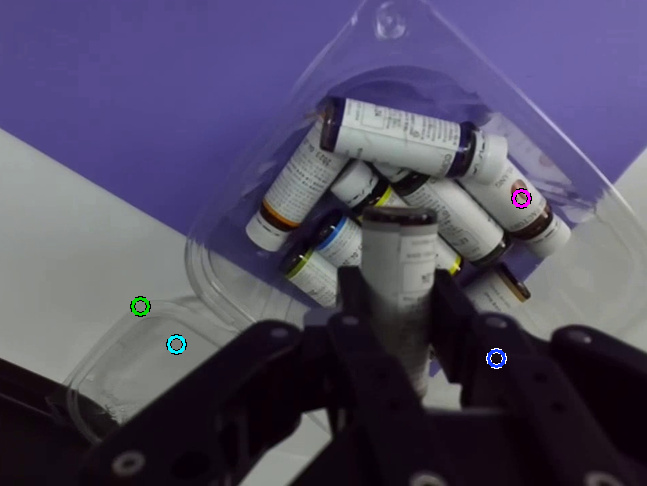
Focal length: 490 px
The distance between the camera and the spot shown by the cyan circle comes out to 12 in.
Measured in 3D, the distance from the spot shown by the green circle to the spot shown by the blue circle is 10 in.
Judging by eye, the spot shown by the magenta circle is 9 in from the camera.
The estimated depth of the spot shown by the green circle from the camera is 12 in.
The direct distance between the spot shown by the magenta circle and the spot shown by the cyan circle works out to 9 in.
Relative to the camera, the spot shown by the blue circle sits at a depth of 4 in.
